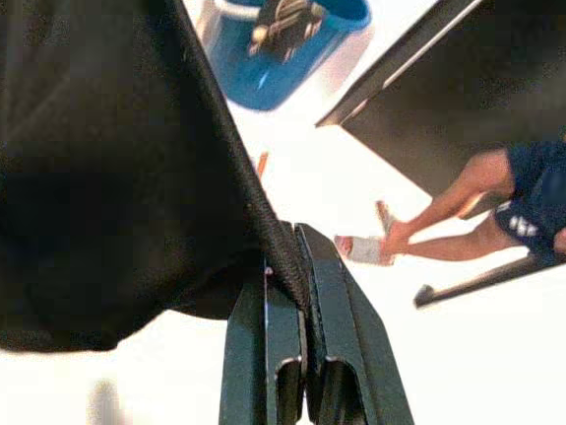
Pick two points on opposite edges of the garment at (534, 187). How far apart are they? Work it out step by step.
Physical span: about 25.6 cm
Edge pixels: (534, 143), (534, 252)
Span in pixels = 252 - 143 = 109 px
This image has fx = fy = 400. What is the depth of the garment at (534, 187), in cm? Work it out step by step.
Depth = focal length * physical span / span in pixels = 400 * 25.6 / 109 = 93.9 cm
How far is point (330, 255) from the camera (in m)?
0.083
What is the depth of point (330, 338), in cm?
6.7
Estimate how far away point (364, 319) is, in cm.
7.1
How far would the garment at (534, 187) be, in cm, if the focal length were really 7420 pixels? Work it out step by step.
Depth = focal length * physical span / span in pixels = 7420 * 25.6 / 109 = 1742.7 cm
